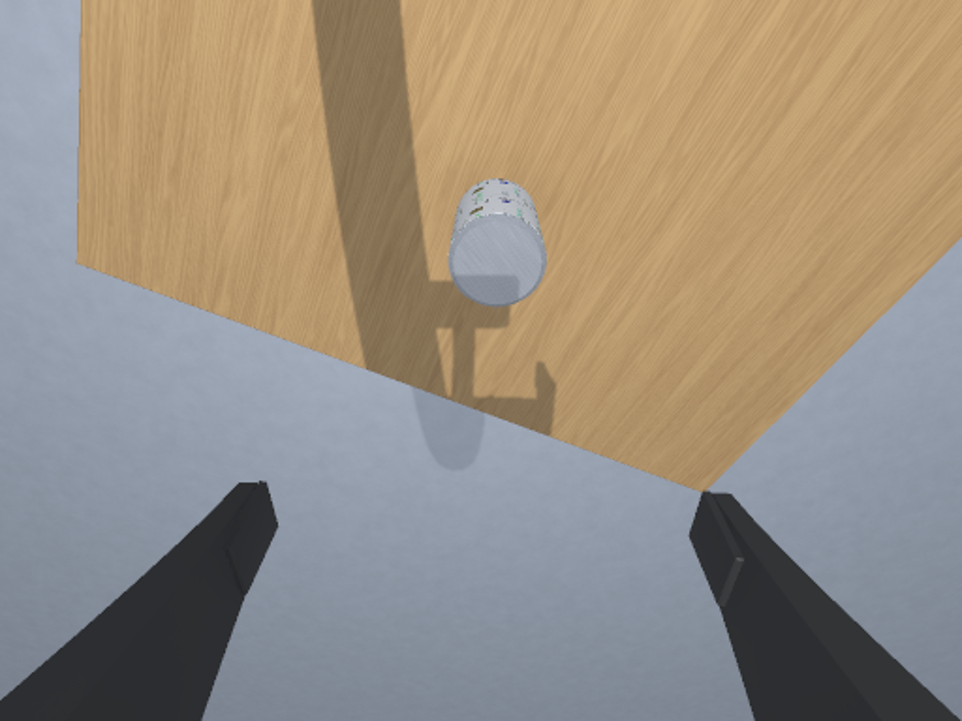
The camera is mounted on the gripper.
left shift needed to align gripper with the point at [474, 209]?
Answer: yes
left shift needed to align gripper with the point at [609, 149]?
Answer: no
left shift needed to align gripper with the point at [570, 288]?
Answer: no
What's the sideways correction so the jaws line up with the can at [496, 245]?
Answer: Maybe 0.6 cm right.
